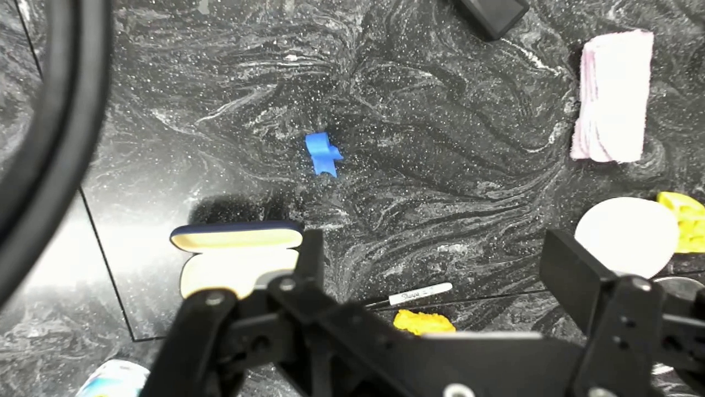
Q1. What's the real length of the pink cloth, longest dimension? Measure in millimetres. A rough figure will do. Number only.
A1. 142

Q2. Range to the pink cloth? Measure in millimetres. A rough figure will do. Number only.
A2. 442

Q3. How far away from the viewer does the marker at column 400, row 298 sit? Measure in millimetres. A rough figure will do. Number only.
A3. 553

